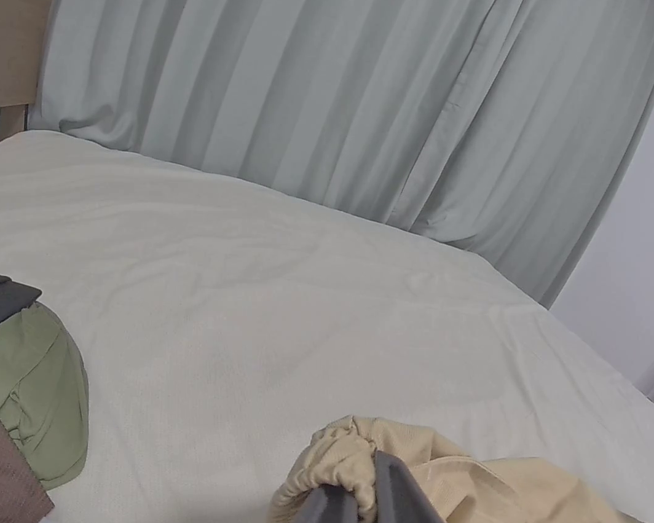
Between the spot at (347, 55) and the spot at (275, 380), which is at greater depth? the spot at (347, 55)
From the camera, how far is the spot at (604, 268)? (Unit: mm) 1521 millimeters
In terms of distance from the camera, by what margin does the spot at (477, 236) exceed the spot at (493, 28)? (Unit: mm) 475 millimeters
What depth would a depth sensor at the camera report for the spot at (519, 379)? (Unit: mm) 484 millimeters
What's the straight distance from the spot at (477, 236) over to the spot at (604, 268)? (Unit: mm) 960 millimeters
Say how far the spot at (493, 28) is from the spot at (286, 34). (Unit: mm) 787 millimeters
